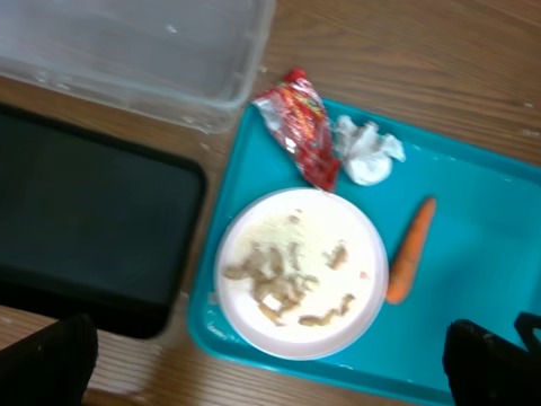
If the carrot were pushed sideways toward the image's middle, would it go right or left? left
A vertical line starts at the photo's centre and slides sideways. To reach a side edge without ever crossing the carrot, which way should it slide, right or left? left
